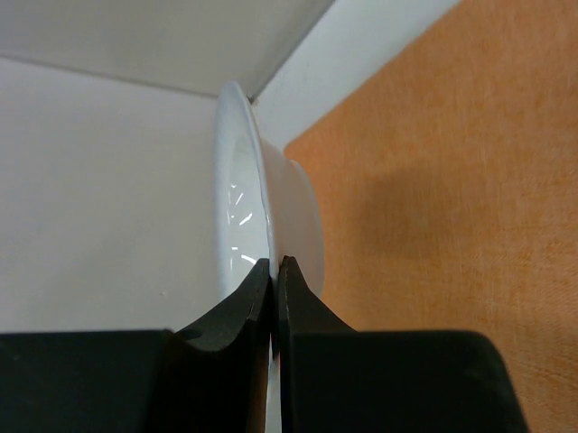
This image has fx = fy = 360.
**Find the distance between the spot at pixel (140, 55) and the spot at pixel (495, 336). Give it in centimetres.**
I get 70.0 centimeters.

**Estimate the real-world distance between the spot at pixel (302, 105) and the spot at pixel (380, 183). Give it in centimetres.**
Approximately 22.3 centimeters.

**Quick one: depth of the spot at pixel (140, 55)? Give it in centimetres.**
That's 65.1 centimeters.

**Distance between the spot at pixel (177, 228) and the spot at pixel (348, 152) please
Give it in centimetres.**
About 51.5 centimeters.

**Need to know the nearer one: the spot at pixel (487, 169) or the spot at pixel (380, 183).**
Should be the spot at pixel (487, 169).

